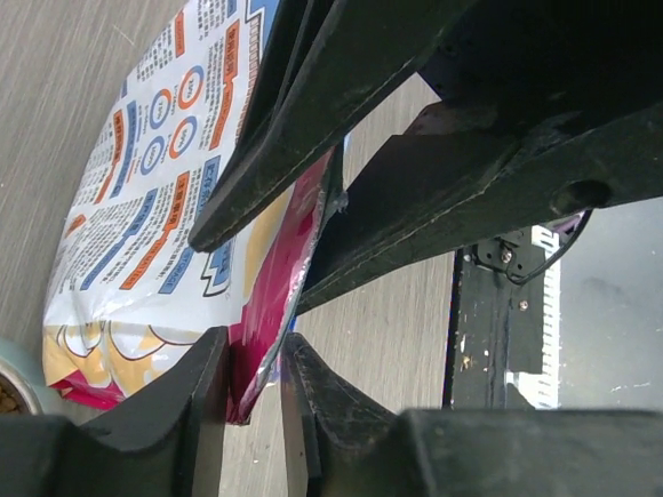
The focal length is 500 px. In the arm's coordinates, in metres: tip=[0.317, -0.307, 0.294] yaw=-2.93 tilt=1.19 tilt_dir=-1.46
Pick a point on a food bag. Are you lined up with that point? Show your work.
Food bag: pixel (141, 291)
Spot straight below the gripper: (170, 395)
Gap right in the picture: about -0.032 m
Gap up in the picture: about 0.028 m
Picture right, in the arm's axes = (cos(yaw), sin(yaw)) = (cos(-2.93), sin(-2.93)) = (-0.978, -0.210)
Picture up, in the arm's axes = (-sin(yaw), cos(yaw)) = (0.210, -0.978)
Move = gap right * picture right + gap up * picture up = -0.032 * (-0.978, -0.210) + 0.028 * (0.210, -0.978) = (0.037, -0.021) m
Goal = tip + move = (0.317, -0.307) + (0.037, -0.021) = (0.354, -0.328) m
Distance to move = sqrt(0.037^2 + (-0.021)^2) = 0.043 m
Lined up (within 0.02 m)? 0.043 >= 0.02, so no
